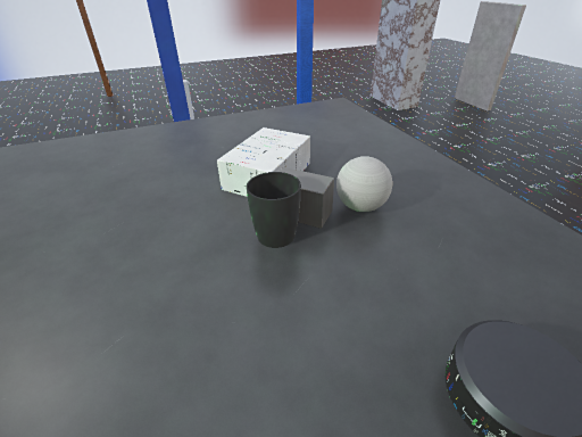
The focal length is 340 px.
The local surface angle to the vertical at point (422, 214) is 90°.
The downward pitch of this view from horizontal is 37°.
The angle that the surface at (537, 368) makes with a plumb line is 90°.
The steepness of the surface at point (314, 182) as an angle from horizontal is 0°.
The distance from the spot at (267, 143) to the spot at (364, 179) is 0.164 m.
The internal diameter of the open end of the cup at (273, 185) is 0.053 m.
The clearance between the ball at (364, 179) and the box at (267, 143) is 0.072 m.
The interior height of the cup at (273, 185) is 0.063 m.
